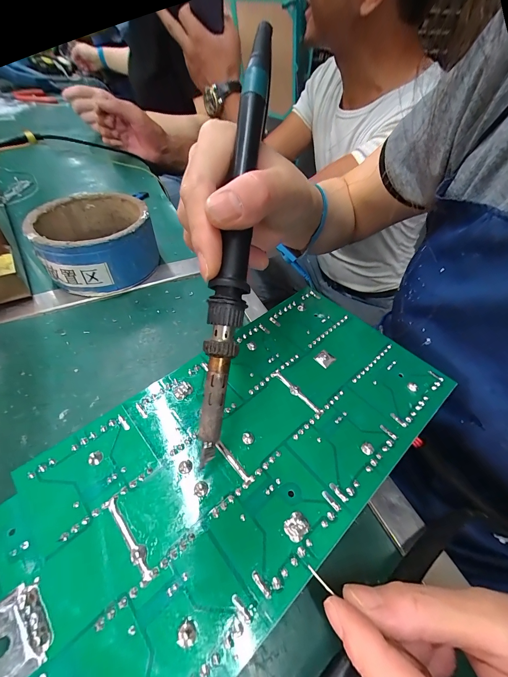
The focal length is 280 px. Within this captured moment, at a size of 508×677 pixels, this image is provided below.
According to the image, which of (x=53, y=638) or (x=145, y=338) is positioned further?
(x=145, y=338)

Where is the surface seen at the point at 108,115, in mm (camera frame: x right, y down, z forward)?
(-264, -406, 517)

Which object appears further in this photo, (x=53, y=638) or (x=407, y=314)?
(x=407, y=314)

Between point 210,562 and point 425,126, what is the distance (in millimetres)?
348

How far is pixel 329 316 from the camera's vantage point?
0.24 m

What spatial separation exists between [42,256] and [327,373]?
0.965ft

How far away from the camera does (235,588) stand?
0.420 ft

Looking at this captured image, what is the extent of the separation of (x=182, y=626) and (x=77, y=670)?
4.1 centimetres

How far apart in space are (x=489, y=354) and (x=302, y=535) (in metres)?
0.17

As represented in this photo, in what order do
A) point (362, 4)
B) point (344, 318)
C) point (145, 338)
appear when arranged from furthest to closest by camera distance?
1. point (362, 4)
2. point (145, 338)
3. point (344, 318)

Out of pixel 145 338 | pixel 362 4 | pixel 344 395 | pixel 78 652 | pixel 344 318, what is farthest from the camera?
pixel 362 4

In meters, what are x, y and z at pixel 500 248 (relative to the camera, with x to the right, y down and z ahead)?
(0.151, -0.055, 0.175)

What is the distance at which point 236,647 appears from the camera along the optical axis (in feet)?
0.38

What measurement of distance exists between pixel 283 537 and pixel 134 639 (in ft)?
0.24

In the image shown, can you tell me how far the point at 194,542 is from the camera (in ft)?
0.45

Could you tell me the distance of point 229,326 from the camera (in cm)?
14.5

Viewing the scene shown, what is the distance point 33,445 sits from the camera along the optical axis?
0.707ft

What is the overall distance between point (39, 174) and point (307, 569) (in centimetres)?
70.3

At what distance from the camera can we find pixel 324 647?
158 millimetres

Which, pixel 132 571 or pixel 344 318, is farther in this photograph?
pixel 344 318

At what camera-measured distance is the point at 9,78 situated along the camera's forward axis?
832 mm

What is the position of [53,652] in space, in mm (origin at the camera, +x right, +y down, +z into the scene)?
(-80, 125, 114)

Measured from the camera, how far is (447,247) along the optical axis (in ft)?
0.70
